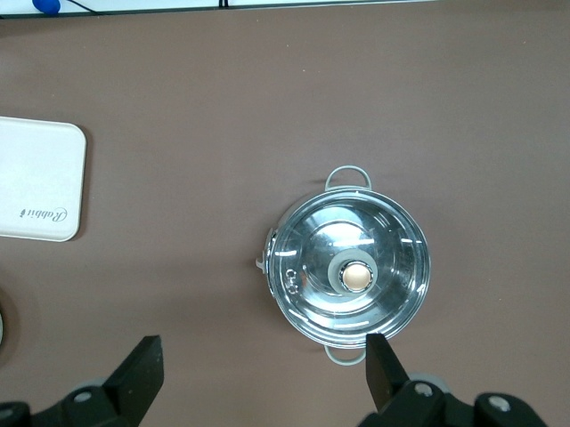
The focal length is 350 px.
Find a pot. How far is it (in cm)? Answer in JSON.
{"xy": [345, 260], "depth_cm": 47.9}
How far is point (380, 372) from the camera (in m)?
0.125
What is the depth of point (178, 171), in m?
0.641
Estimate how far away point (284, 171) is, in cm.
64.0
